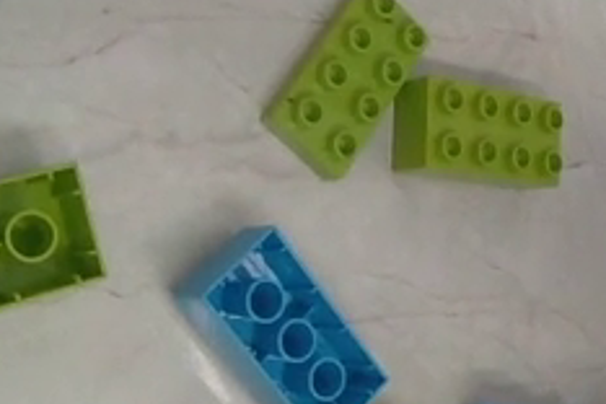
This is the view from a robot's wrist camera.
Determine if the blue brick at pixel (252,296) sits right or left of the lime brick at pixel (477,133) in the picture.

left

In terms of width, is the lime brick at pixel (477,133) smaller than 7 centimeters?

yes

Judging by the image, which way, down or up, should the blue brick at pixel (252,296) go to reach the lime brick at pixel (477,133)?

up

